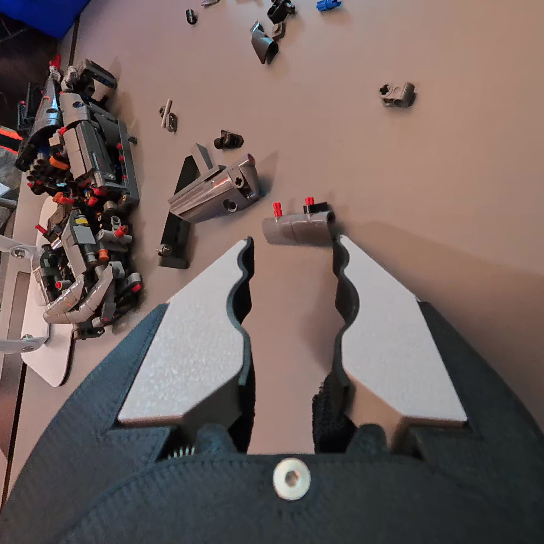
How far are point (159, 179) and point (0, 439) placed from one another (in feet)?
1.59

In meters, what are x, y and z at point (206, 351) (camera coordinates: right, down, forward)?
(-0.016, 0.020, 0.078)

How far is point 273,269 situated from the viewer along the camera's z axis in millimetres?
177

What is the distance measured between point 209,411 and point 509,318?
10.8 cm

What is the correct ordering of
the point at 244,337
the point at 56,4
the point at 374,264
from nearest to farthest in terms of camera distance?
the point at 244,337 → the point at 374,264 → the point at 56,4

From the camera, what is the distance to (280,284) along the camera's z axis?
0.17m

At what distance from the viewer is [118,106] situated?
0.34 m

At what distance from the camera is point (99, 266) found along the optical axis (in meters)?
0.25

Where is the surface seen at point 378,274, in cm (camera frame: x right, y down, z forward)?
(3.8, 0.1, 10.3)

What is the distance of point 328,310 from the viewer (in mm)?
151

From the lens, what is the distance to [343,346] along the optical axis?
0.252 feet

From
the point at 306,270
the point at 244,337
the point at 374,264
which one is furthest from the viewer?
the point at 306,270

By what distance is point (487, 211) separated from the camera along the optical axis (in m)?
0.11

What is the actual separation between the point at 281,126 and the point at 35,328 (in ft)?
1.36

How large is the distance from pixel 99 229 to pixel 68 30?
1.378 feet

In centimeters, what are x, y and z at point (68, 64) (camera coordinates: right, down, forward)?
(-29.2, -30.1, 46.1)

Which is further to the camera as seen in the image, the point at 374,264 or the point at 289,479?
the point at 374,264

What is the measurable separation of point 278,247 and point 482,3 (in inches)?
5.60

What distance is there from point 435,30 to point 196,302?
0.16 metres

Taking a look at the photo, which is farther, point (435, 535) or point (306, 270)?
point (306, 270)

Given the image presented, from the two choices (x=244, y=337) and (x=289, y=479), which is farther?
(x=244, y=337)

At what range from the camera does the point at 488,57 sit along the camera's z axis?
4.57 inches

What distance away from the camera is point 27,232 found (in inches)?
19.67
